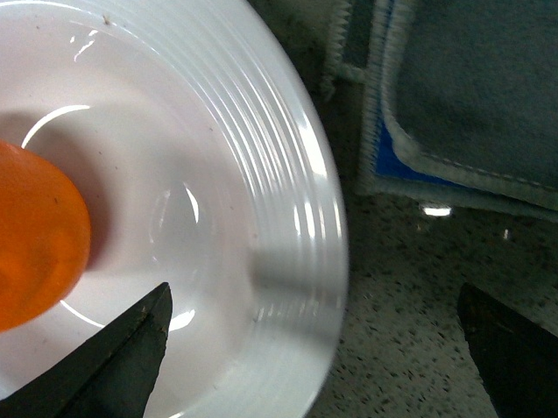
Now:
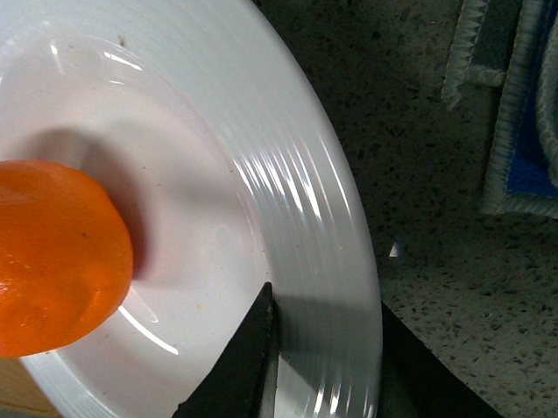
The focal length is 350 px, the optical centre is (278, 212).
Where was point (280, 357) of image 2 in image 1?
moved
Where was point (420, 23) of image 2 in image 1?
[303, 28]
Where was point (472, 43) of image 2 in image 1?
[341, 45]
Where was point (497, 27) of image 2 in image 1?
[358, 33]
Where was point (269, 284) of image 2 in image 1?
on the gripper
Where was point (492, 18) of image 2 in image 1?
[354, 26]
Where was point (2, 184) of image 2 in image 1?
out of view
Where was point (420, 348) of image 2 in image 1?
on the gripper
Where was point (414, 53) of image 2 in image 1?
[298, 52]
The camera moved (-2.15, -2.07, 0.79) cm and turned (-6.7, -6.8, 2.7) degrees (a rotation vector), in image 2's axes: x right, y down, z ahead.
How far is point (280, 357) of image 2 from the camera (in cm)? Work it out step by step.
Match in image 1: it moved, so can't triangulate
Depth by eye ≈ 9.1 cm
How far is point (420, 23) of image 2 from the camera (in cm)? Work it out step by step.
Match in image 1: (303, 28)
Lens distortion: small
Without the rotation = (303, 28) rotated by (6.7, 6.8, -2.7) degrees = (338, -33)
Shift in x = 338 − 420 = -82 px
Pixels from centre = 338 − 278 = 60 px
Depth = (focal length × move right − pixels from centre × move ahead) ÷ shift = (350 × (-2.15) − 60 × 0.79) ÷ (-82) = (-752.5 − 47.4) ÷ (-82) = -799.9 ÷ (-82) = 9.8 cm
